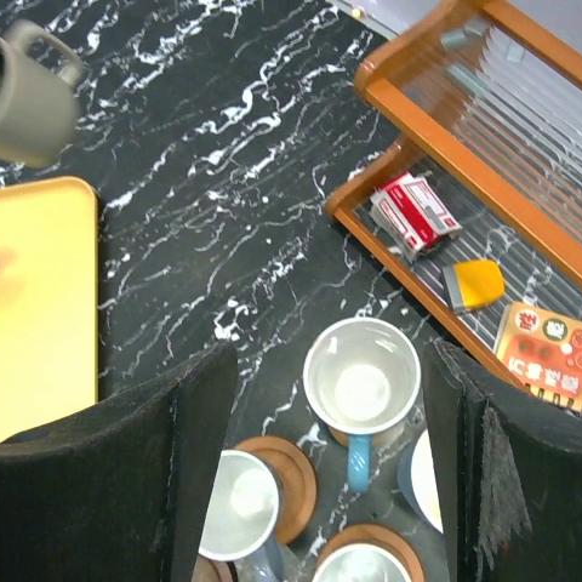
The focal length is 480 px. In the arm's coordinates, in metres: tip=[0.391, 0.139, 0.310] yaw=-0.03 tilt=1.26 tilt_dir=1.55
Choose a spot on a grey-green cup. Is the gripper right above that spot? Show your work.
Grey-green cup: pixel (21, 108)
Spot straight below the gripper: (349, 422)
Error right in the image ≈ -0.183 m
Error up in the image ≈ 0.163 m
Image right, in the arm's axes = (cos(yaw), sin(yaw)) = (cos(-0.03), sin(-0.03)) = (1.000, -0.030)
Image up, in the arm's axes = (-sin(yaw), cos(yaw)) = (0.030, 1.000)
Move = error right × image right + error up × image up = -0.183 × (1.000, -0.030) + 0.163 × (0.030, 1.000) = (-0.178, 0.168) m
New position = tip + move = (0.391, 0.139) + (-0.178, 0.168) = (0.213, 0.307) m
Distance to move = √((-0.178)² + 0.168²) = 0.245 m
Lined up (within 0.02 m)? 0.245 ≥ 0.02, so no
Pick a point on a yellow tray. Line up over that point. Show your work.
Yellow tray: pixel (32, 315)
Spot straight below the gripper: (349, 422)
Error right in the image ≈ -0.314 m
Error up in the image ≈ 0.117 m
Image right, in the arm's axes = (cos(yaw), sin(yaw)) = (cos(-0.03), sin(-0.03)) = (1.000, -0.030)
Image up, in the arm's axes = (-sin(yaw), cos(yaw)) = (0.030, 1.000)
Move = error right × image right + error up × image up = -0.314 × (1.000, -0.030) + 0.117 × (0.030, 1.000) = (-0.310, 0.126) m
New position = tip + move = (0.391, 0.139) + (-0.310, 0.126) = (0.081, 0.265) m
Distance to move = √((-0.310)² + 0.126²) = 0.335 m
Lined up already (within 0.02 m)? 0.335 ≥ 0.02, so no
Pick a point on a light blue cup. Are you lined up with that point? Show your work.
Light blue cup: pixel (360, 370)
Spot straight below the gripper: (349, 422)
Error right in the image ≈ 0.009 m
Error up in the image ≈ 0.042 m
Image right, in the arm's axes = (cos(yaw), sin(yaw)) = (cos(-0.03), sin(-0.03)) = (1.000, -0.030)
Image up, in the arm's axes = (-sin(yaw), cos(yaw)) = (0.030, 1.000)
Move = error right × image right + error up × image up = 0.009 × (1.000, -0.030) + 0.042 × (0.030, 1.000) = (0.010, 0.042) m
New position = tip + move = (0.391, 0.139) + (0.010, 0.042) = (0.401, 0.181) m
Distance to move = √(0.010² + 0.042²) = 0.043 m
Lined up (within 0.02 m)? 0.043 ≥ 0.02, so no
